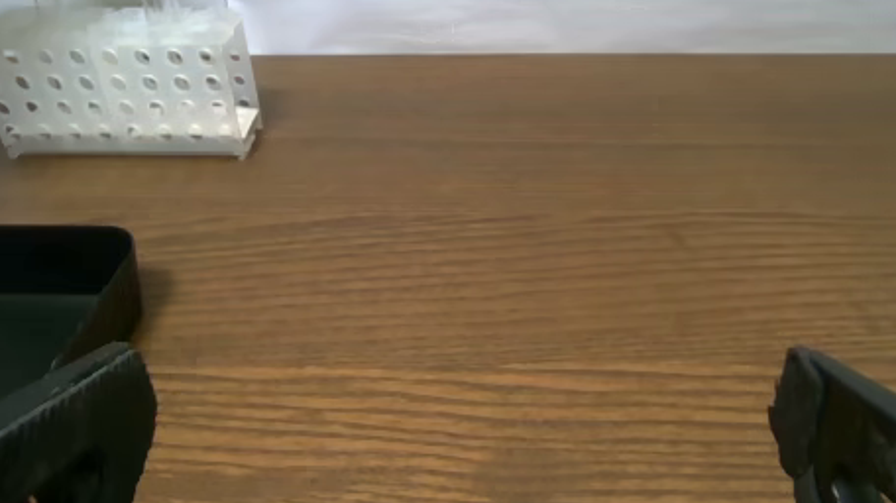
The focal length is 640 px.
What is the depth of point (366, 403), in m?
0.294
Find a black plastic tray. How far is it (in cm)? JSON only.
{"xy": [20, 297], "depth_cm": 34.3}
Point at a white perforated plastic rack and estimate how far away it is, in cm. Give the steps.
Position in the image: (103, 81)
Endpoints: (110, 10), (110, 152)
Size in pixels = 152 − 10 = 142 px
True size ≈ 9.9 cm
Distance = focal length × true size ÷ size in pixels = 640 × 9.9 ÷ 142 = 44.6 cm
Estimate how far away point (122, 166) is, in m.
0.455
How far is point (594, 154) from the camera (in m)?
0.472
